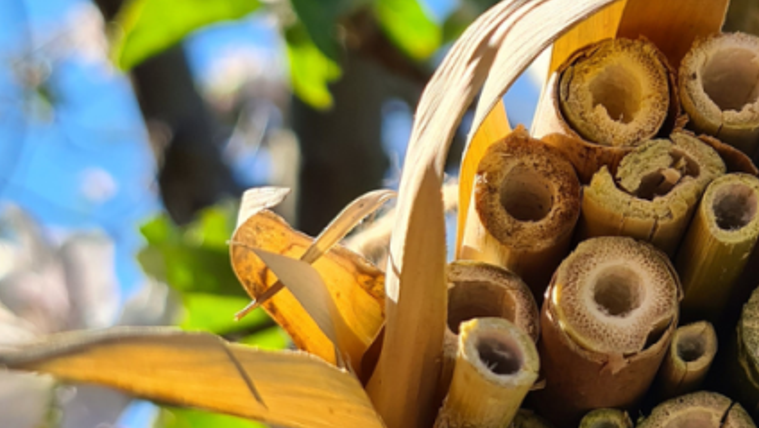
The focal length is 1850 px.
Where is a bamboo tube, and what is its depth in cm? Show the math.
Position in the image: (605, 326)
Edge pixels: (564, 425), (639, 242)
Size in the image = √((639 − 564)² + (425 − 242)²) = 198 px
Real size ≈ 1.9 cm
Distance from the camera = focal length × real size ÷ size in the image = 1850 × 1.9 ÷ 198 = 17.8 cm
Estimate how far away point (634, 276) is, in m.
0.18
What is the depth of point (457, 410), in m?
0.17
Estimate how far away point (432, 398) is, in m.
0.18
